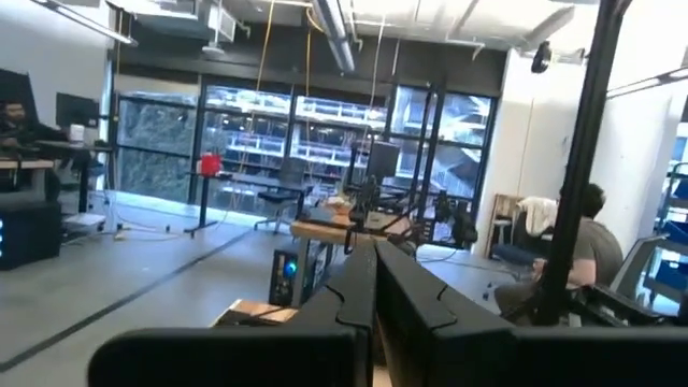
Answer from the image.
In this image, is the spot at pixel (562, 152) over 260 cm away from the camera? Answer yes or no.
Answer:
Yes
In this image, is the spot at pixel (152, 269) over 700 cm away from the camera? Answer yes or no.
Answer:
No
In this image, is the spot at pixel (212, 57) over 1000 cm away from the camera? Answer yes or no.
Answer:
No
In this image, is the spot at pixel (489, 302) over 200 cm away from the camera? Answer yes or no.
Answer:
Yes
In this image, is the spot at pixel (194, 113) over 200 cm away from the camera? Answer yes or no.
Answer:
Yes
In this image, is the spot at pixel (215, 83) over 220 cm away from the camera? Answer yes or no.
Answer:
Yes
